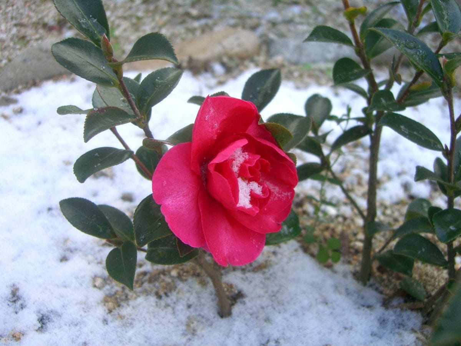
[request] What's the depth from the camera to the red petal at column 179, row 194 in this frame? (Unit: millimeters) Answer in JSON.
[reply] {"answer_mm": 304}
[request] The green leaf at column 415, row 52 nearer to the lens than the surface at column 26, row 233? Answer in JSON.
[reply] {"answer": true}
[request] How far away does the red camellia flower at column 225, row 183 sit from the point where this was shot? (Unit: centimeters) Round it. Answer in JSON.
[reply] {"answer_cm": 29}
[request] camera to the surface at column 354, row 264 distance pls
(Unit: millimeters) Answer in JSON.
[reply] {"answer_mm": 472}
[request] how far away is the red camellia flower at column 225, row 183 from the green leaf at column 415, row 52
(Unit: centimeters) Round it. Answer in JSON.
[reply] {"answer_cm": 13}
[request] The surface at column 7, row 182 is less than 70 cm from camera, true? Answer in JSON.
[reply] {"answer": true}
